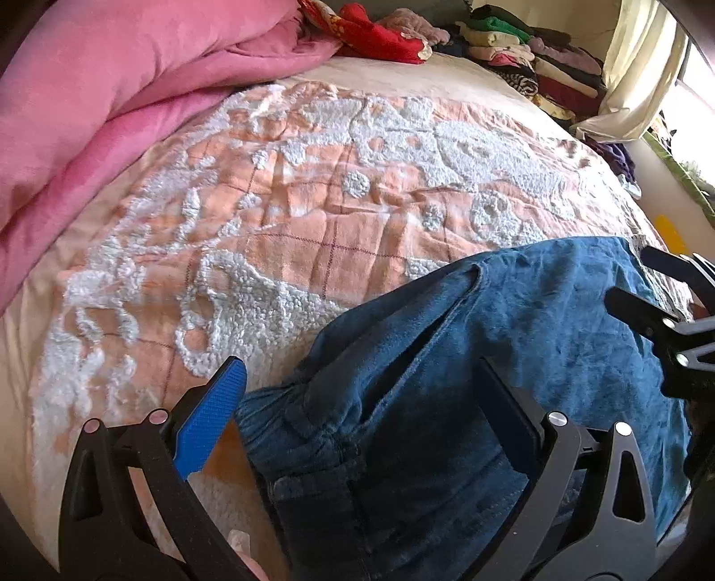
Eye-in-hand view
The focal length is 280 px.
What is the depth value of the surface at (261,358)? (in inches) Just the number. 5.1
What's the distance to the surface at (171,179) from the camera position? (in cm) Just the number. 20.0
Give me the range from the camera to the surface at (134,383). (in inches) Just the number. 4.3
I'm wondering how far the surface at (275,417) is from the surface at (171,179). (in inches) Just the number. 9.1
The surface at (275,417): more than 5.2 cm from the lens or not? yes
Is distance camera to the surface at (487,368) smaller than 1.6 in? no
